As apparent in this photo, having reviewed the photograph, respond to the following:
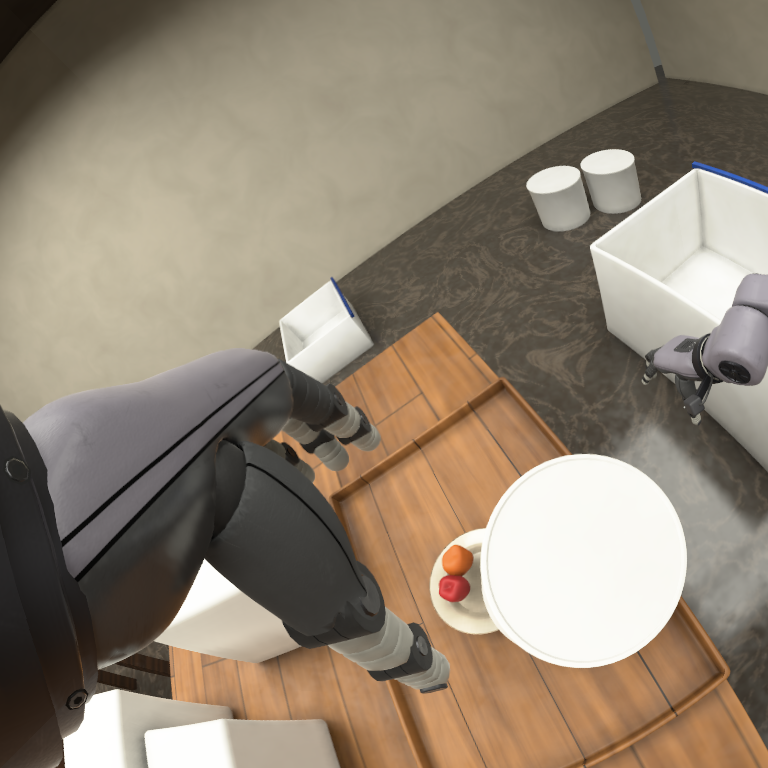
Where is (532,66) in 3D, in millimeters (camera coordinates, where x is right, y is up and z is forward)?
(1354, 2894, 2607)

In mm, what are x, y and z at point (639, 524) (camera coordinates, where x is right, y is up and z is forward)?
(262, -144, 329)

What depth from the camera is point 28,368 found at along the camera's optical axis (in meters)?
2.77

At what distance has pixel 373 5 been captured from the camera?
2042mm

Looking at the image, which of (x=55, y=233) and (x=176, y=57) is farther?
(x=55, y=233)

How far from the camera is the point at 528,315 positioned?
1.96 metres

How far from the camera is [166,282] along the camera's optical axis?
289.5cm

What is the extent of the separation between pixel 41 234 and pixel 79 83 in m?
1.26

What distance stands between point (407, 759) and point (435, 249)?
2.94 m

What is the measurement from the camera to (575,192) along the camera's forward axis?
1.99m

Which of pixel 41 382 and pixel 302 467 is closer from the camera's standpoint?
pixel 302 467

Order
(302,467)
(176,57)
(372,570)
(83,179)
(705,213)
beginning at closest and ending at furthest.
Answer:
(302,467) < (372,570) < (705,213) < (176,57) < (83,179)

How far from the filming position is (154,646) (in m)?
1.88

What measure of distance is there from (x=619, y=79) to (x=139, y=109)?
4553 mm

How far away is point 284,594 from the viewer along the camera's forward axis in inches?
2.90

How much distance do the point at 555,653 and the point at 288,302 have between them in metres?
3.40

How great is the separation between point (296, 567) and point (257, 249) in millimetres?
3312

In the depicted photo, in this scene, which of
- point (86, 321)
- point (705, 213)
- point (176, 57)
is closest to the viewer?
point (705, 213)

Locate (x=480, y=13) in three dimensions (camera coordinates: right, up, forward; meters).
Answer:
(0.814, 3.126, 2.223)

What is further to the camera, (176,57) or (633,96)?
(633,96)

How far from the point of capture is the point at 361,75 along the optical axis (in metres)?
2.40

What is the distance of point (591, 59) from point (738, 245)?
2.96 meters

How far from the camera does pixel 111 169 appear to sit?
220.3 cm
